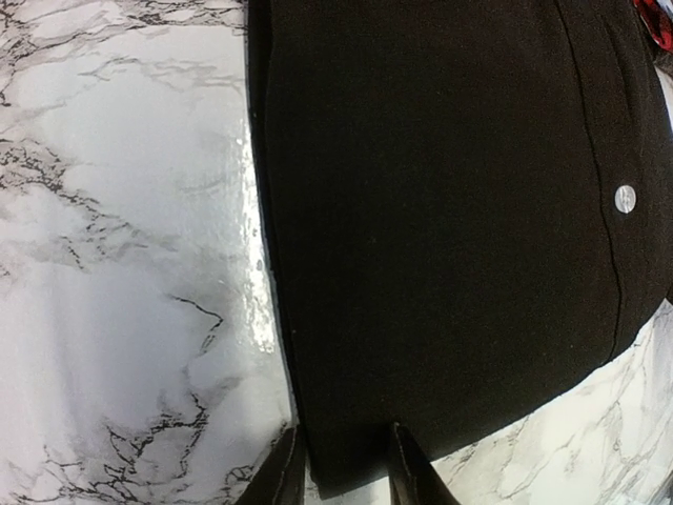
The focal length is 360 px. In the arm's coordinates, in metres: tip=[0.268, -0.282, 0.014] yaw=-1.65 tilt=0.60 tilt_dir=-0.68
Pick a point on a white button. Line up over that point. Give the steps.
White button: pixel (625, 197)
Spot straight below the gripper: (341, 438)
Gap right in the picture ≈ 0.172 m
Gap up in the picture ≈ 0.089 m
Picture right, in the arm's axes = (cos(yaw), sin(yaw)) = (cos(-1.65), sin(-1.65)) = (-0.079, -0.997)
Picture up, in the arm's axes = (-sin(yaw), cos(yaw)) = (0.997, -0.079)
Move = gap right × picture right + gap up × picture up = 0.172 × (-0.079, -0.997) + 0.089 × (0.997, -0.079) = (0.075, -0.179) m
New position = tip + move = (0.268, -0.282) + (0.075, -0.179) = (0.343, -0.461) m
Distance to move = √(0.075² + (-0.179)²) = 0.194 m
Lined up before moving (within 0.02 m)? 0.194 ≥ 0.02, so no
